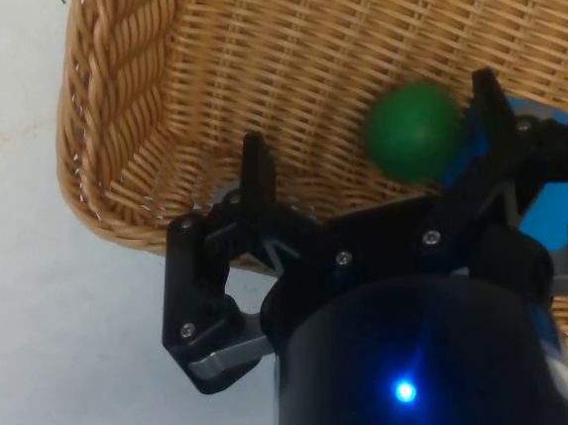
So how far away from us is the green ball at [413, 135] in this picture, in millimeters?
260
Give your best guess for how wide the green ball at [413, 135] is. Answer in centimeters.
4.2
